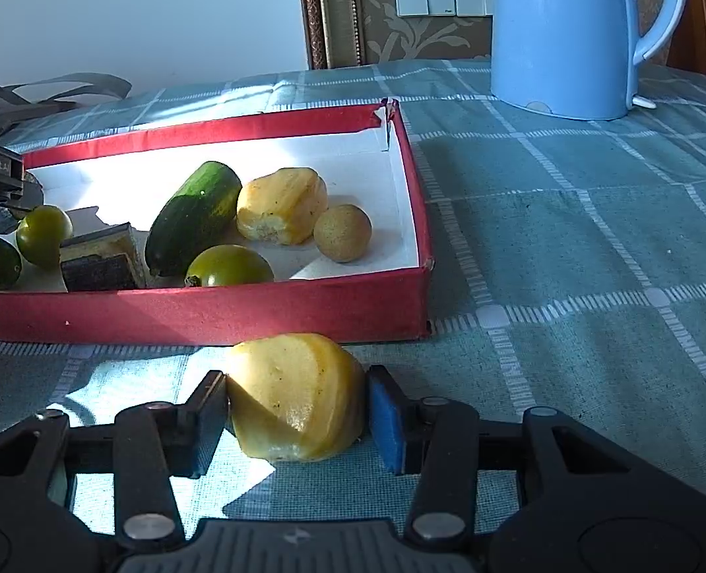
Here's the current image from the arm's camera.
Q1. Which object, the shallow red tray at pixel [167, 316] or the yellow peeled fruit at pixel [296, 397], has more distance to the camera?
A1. the shallow red tray

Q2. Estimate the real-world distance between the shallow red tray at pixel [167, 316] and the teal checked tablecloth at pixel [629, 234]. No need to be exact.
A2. 0.24 m

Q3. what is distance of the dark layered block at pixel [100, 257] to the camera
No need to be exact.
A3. 0.20 m

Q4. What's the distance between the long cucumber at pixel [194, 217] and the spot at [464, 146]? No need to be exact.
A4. 0.21 m

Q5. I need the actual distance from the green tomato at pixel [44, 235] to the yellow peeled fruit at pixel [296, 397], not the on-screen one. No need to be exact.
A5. 0.19 m

